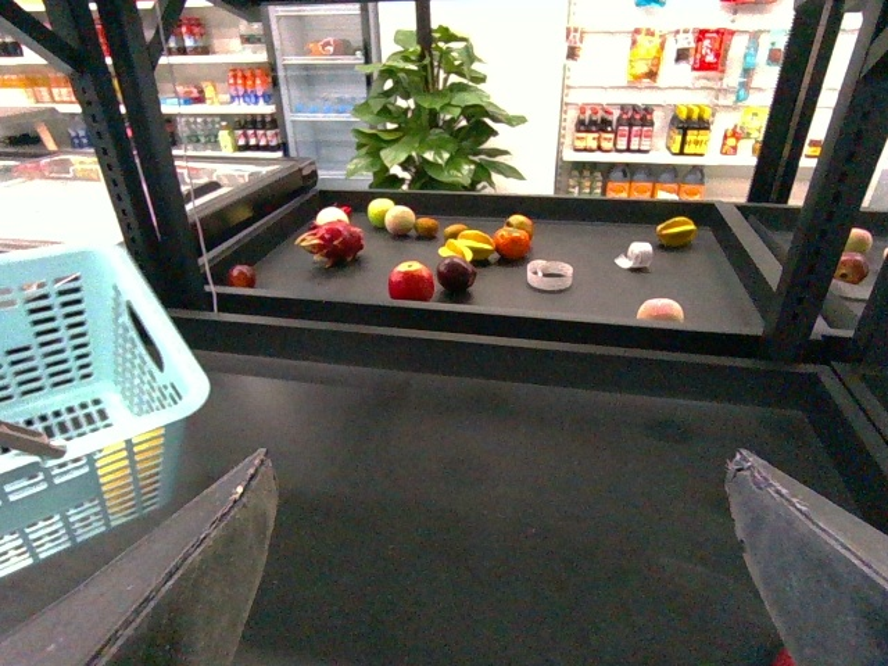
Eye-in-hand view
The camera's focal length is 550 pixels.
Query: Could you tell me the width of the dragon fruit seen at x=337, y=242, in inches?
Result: 3.5 inches
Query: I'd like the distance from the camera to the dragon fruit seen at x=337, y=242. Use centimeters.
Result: 126.5 centimeters
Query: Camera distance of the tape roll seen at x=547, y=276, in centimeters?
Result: 118.4 centimeters
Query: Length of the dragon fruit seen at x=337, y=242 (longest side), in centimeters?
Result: 13.4 centimeters
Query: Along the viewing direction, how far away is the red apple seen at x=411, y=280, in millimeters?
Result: 1087 millimeters
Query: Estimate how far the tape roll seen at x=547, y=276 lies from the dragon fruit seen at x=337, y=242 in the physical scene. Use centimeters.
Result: 47.9 centimeters
